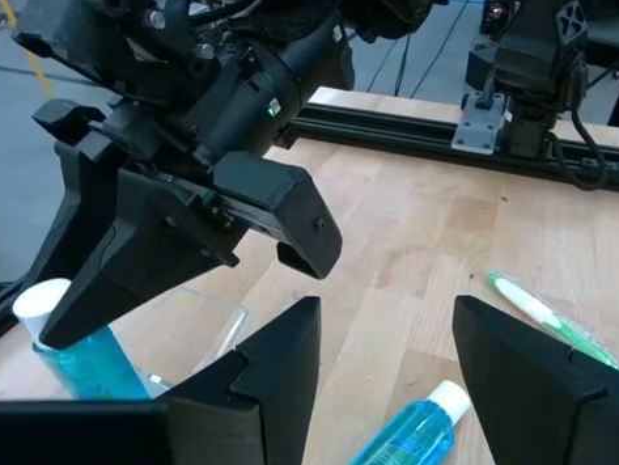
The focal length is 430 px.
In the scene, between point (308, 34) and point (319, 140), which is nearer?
point (308, 34)

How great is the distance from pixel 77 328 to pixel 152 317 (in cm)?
18.2

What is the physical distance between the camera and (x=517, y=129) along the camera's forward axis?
461mm

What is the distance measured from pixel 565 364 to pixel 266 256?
34.3cm

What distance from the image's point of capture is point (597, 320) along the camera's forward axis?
31.1 cm

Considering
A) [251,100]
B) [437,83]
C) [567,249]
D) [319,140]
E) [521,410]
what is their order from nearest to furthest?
[521,410] → [251,100] → [567,249] → [319,140] → [437,83]

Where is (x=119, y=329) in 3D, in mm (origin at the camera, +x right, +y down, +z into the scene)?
(-148, 76, 346)

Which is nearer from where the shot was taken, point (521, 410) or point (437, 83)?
point (521, 410)

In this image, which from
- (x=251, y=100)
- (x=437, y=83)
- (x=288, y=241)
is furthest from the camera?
(x=437, y=83)

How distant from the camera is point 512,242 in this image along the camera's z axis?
0.386 meters

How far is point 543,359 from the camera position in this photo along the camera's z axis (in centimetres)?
6.7

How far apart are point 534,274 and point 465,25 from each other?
4.119m

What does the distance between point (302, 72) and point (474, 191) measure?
0.308 meters

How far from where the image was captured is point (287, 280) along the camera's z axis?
37.1 cm

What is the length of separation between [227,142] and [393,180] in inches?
12.71

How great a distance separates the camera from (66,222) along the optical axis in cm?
19.4

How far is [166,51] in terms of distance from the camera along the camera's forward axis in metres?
0.161

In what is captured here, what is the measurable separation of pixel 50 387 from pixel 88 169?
0.196m

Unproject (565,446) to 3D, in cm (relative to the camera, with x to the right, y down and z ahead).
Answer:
(3.7, 3.1, 5.8)

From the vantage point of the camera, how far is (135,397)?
8.50 inches

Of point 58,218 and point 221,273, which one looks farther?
point 221,273

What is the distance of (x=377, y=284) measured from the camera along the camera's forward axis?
1.181 ft

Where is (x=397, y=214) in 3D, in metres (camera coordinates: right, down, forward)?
(0.091, -0.019, 0.434)
